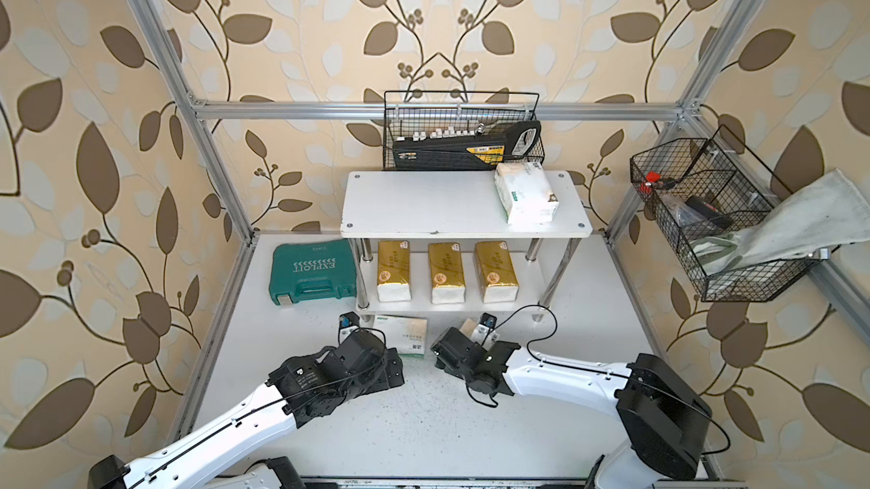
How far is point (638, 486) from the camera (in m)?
0.566
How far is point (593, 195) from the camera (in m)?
1.150
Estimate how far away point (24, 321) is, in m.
0.557
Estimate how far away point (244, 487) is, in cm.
58.8
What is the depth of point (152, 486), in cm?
41.2
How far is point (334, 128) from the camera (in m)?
0.987
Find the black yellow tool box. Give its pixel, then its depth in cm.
(477, 147), 82.6 cm
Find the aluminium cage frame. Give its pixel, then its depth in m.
(209, 117), 0.966 m
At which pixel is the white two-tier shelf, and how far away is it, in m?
(423, 209), 0.796 m
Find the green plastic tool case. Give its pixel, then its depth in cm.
(315, 270), 107.0 cm
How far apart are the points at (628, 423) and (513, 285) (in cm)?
50.6
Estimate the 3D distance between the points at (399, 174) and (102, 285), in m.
0.614
